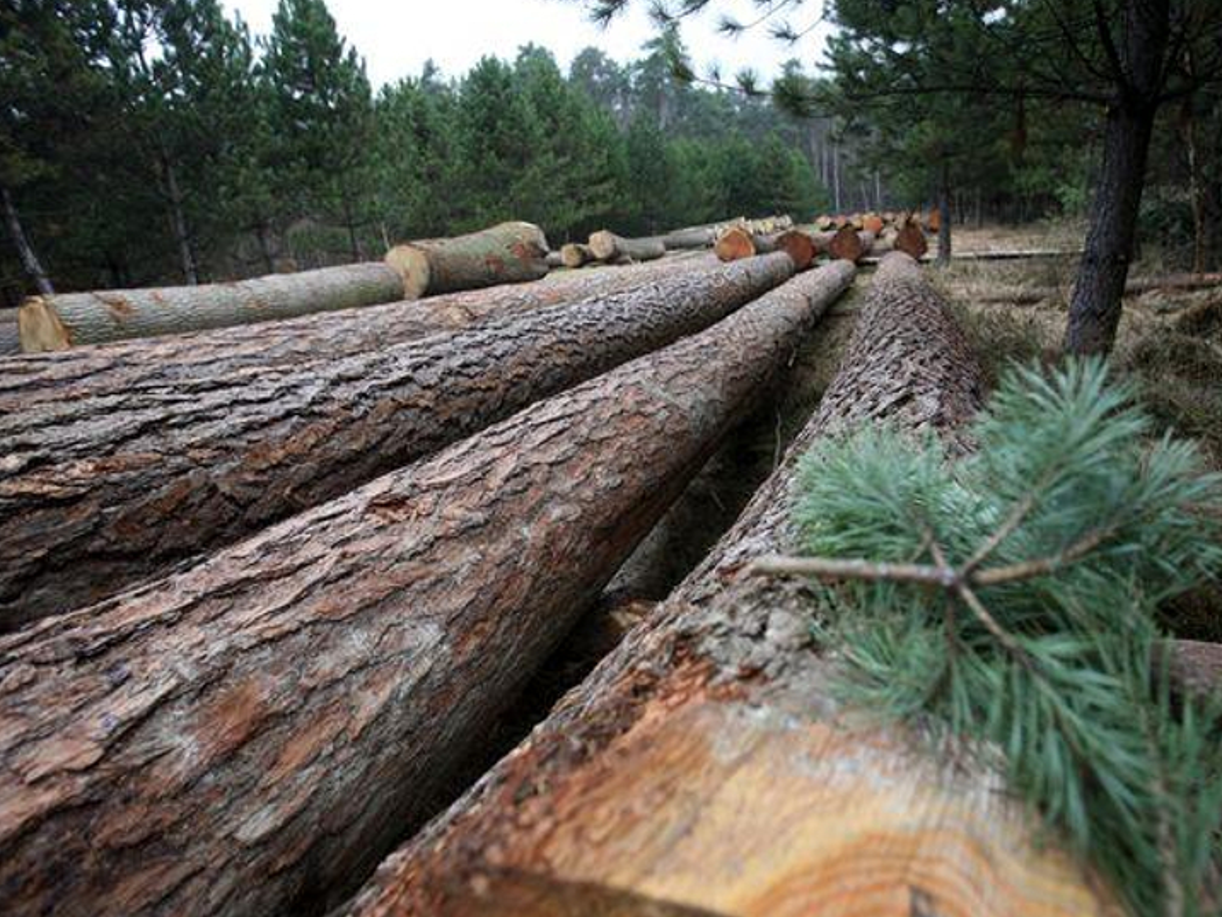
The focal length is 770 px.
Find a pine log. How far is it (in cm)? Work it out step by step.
Position in the image: (197, 306)
Edge pixels: (19, 327), (398, 282)
Size in pixels = √((398 - 19)² + (327 - 282)²) = 382 px
Actual size ≈ 178.6 cm
Depth = focal length · actual size / size in pixels = 770 · 178.6 / 382 = 360.0 cm
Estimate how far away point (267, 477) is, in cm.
167.0
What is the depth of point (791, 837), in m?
0.942
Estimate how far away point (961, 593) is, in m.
0.980
